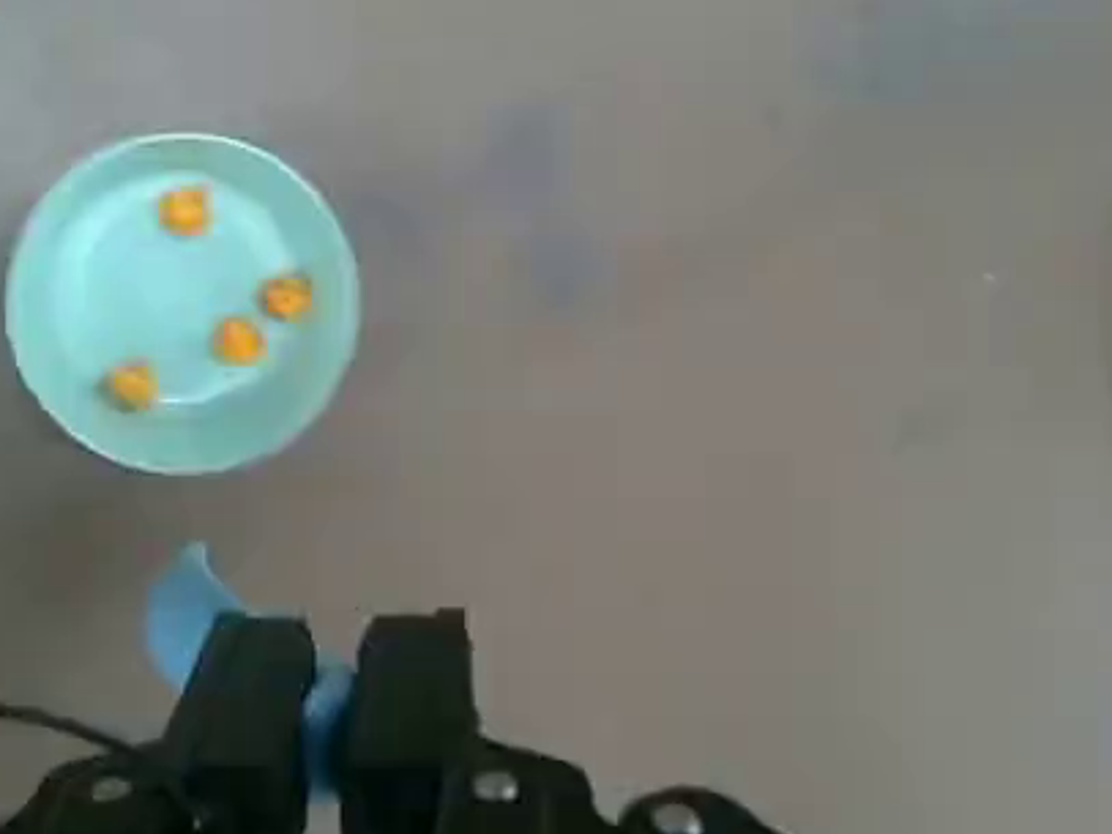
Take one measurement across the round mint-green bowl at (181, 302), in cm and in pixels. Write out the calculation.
Actual size: about 12.3 cm
Edges: (4, 303), (359, 303)
Size in the image = 359 - 4 = 355 px
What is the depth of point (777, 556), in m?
0.522
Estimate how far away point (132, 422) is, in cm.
39.6
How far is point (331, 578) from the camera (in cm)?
44.8
